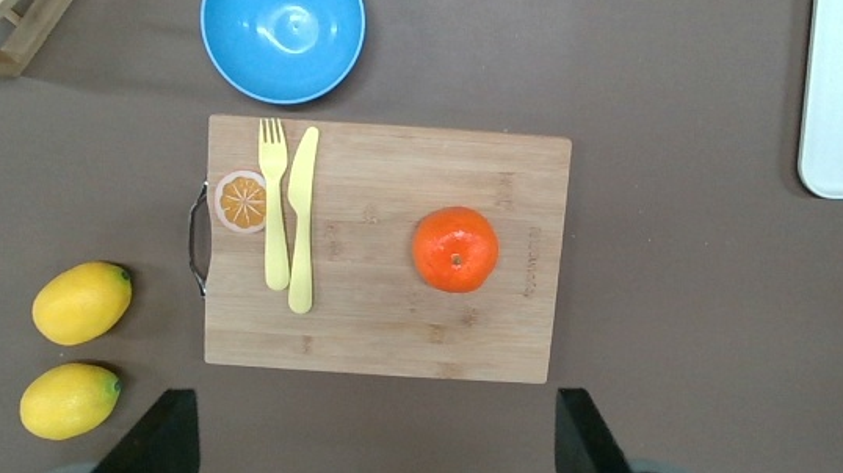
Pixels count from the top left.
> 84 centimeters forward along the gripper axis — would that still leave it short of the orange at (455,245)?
No.
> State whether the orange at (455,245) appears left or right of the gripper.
Right.
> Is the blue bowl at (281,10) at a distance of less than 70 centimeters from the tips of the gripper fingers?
Yes.
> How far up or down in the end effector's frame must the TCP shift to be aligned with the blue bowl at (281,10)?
Up by 17.2 centimeters.
